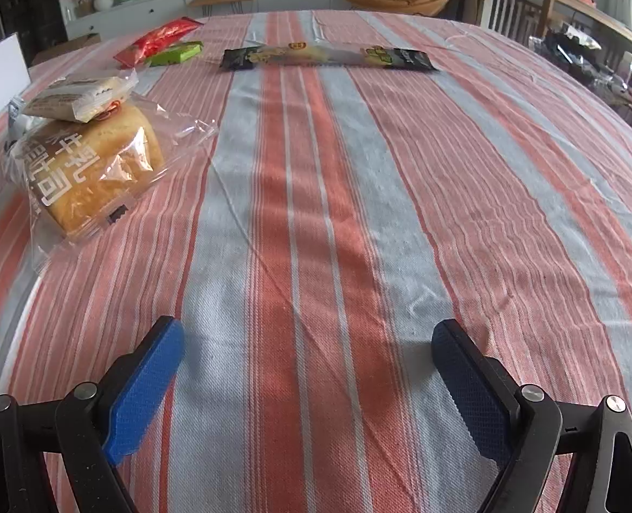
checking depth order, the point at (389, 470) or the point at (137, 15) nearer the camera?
point at (389, 470)
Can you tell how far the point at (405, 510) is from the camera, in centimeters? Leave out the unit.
7.8
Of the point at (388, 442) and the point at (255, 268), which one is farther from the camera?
point at (255, 268)
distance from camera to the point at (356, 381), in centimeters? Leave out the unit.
10.5
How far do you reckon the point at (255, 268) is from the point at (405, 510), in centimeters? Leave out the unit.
10.5
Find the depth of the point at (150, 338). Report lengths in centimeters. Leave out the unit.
9.2
